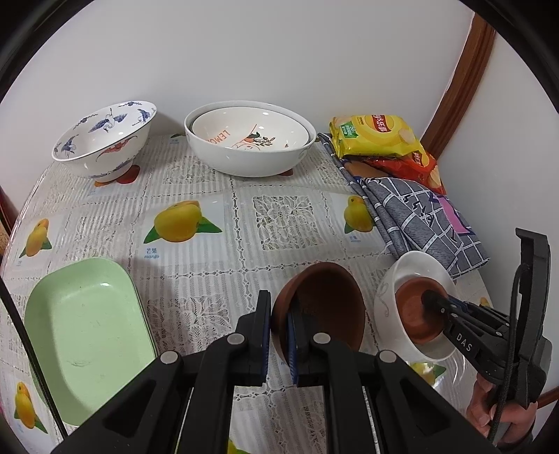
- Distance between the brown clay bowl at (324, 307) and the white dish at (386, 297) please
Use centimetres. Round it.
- Close to 7 centimetres.
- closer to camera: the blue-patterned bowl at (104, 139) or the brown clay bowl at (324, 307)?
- Going with the brown clay bowl.
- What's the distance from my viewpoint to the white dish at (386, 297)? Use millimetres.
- The depth is 169 millimetres.
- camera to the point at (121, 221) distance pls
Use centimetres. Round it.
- Roughly 21 centimetres.
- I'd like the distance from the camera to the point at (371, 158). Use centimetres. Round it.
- Depth: 37 centimetres.
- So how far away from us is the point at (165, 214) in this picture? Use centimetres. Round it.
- Roughly 22 centimetres from the viewpoint.
